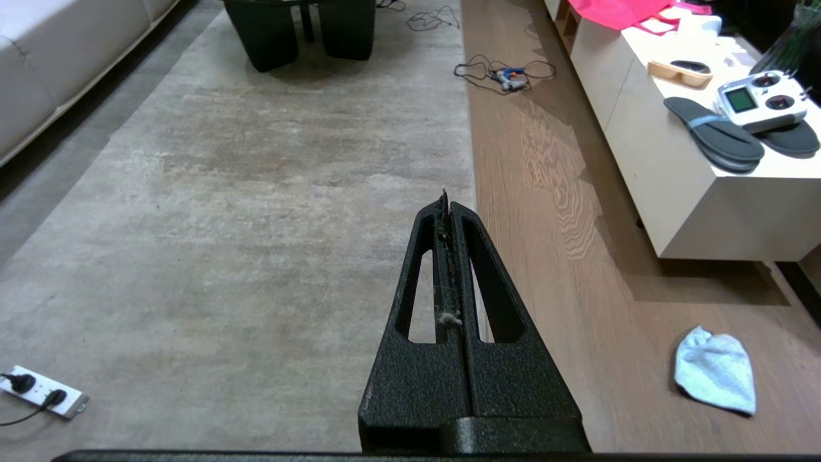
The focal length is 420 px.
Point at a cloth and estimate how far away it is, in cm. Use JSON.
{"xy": [715, 368], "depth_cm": 99.5}
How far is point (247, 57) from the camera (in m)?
2.063
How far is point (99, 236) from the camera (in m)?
1.307
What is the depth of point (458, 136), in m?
1.644
